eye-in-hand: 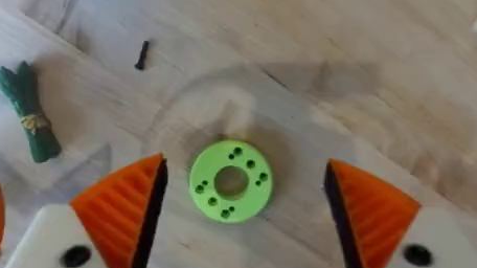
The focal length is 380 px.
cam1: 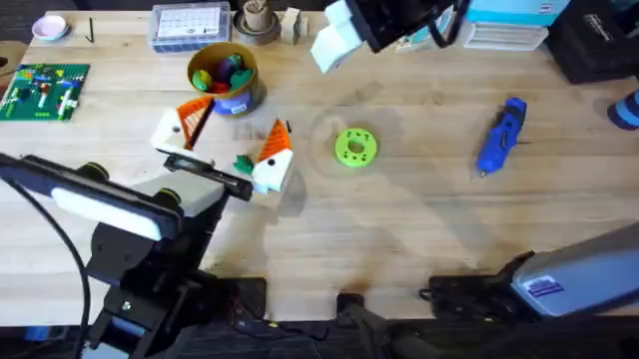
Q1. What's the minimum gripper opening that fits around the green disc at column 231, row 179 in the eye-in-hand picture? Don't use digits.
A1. eighty-eight millimetres

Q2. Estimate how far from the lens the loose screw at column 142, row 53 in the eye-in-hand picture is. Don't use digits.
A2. three hundred ninety-seven millimetres

